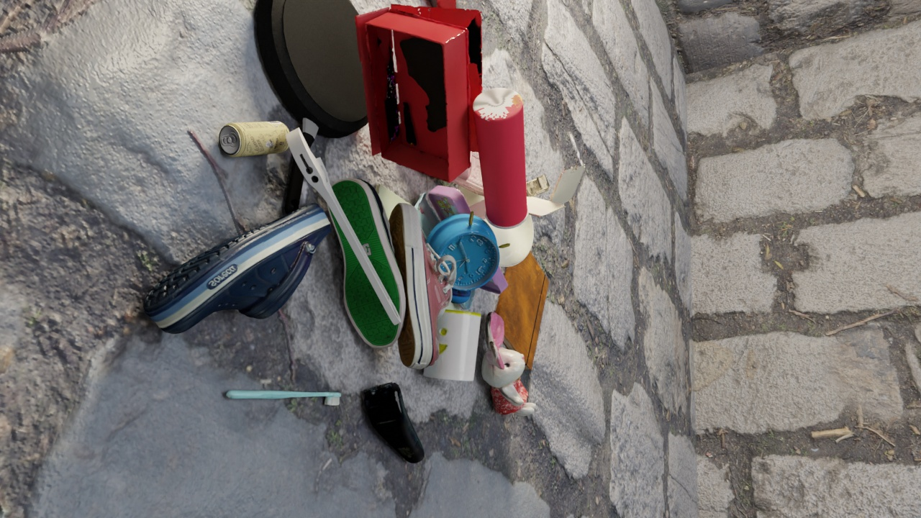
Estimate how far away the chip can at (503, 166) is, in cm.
95.7
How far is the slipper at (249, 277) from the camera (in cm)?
71.2
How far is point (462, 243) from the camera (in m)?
1.060
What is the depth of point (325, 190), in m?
0.807
